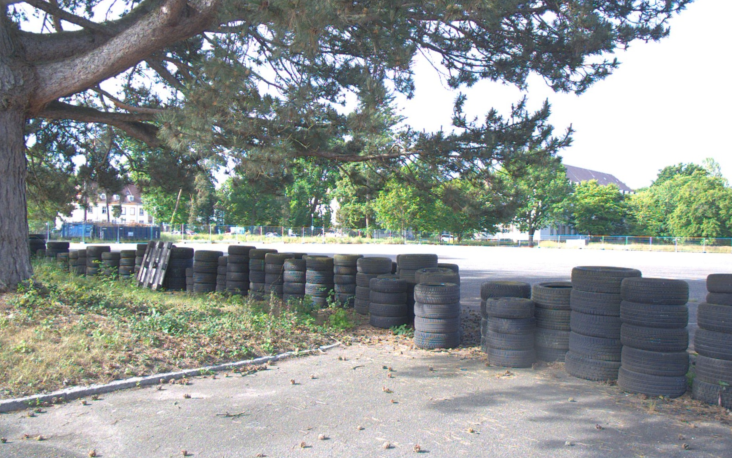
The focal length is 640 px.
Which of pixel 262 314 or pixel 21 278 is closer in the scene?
pixel 21 278

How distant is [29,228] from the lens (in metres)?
9.05

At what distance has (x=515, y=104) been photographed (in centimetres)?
1121

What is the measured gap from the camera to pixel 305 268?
12922 mm

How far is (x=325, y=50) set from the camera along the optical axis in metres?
4.20

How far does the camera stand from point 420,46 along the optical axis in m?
4.40

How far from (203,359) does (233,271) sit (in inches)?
285

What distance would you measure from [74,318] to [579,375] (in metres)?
6.11

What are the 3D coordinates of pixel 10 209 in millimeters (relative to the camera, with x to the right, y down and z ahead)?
(-4776, -247, 8662)

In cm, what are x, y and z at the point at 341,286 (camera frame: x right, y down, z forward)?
(-47, 104, 1228)

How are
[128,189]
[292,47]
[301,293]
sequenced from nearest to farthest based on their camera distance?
1. [292,47]
2. [301,293]
3. [128,189]

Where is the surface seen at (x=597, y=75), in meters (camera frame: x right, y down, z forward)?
(3.40, -2.13, 9.32)

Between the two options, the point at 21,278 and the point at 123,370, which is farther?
the point at 21,278

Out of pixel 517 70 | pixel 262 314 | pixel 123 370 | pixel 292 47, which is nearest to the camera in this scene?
pixel 292 47

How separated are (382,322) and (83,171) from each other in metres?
8.92

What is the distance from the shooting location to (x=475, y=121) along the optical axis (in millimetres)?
11405

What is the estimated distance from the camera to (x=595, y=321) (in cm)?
685

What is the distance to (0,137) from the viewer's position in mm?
8547

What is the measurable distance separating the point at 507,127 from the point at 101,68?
6570mm

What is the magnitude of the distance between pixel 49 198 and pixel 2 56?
7.87 metres

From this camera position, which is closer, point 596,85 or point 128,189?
point 596,85

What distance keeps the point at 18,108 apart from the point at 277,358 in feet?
16.0

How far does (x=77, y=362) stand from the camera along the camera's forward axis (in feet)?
20.8
